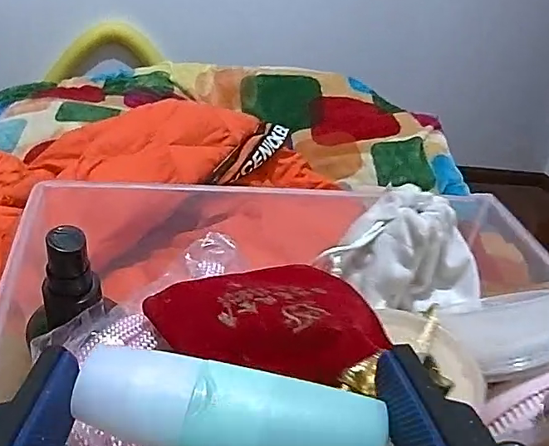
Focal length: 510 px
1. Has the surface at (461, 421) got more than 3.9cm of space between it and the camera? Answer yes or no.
Yes.
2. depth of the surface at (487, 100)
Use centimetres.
It's 210.3cm away.
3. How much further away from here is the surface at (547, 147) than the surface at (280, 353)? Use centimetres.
The surface at (547, 147) is farther by 218.7cm.
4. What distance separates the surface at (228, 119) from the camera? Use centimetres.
Looks like 44.0cm.
